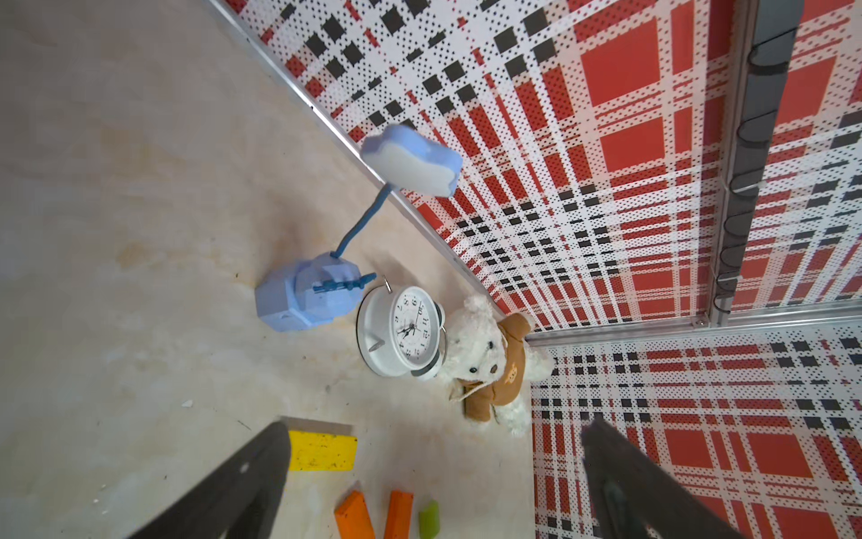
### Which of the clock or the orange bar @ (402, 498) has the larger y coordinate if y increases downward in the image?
The orange bar.

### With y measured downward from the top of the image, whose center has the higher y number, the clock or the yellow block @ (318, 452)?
The yellow block.

